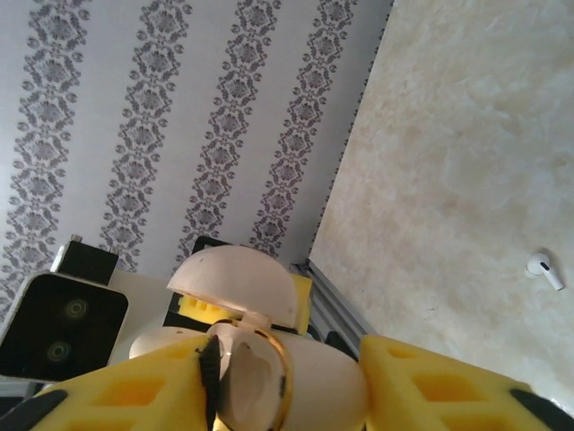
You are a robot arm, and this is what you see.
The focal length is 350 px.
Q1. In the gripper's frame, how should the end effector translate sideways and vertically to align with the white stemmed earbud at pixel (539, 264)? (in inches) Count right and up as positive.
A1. 8.4, -3.5

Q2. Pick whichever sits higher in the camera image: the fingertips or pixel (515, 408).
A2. the fingertips

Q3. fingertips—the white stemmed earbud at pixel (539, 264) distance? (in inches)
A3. 11.5

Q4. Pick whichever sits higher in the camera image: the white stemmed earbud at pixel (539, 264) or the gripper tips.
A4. the white stemmed earbud at pixel (539, 264)

